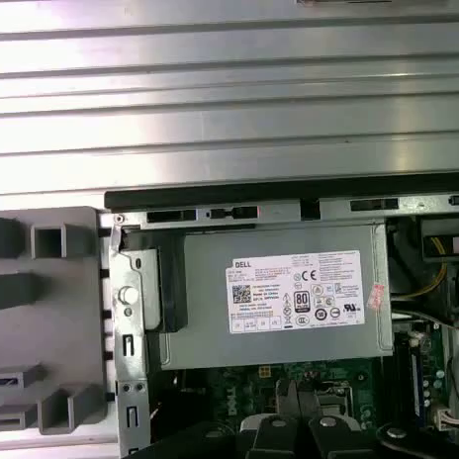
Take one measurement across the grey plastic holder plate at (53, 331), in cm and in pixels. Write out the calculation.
Actual size ≈ 19.8 cm
Edge pixels: (31, 211), (31, 425)
Apparent size = 425 − 211 = 214 px
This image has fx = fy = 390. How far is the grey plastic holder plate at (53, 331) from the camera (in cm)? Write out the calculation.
Distance from the camera = focal length × actual size / apparent size = 390 × 19.8 / 214 = 36.1 cm
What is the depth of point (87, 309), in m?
0.37
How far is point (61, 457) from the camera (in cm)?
37.1
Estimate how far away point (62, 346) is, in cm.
36.9
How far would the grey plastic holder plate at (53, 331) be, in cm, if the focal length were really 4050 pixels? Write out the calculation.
Distance from the camera = focal length × actual size / apparent size = 4050 × 19.8 / 214 = 374.7 cm
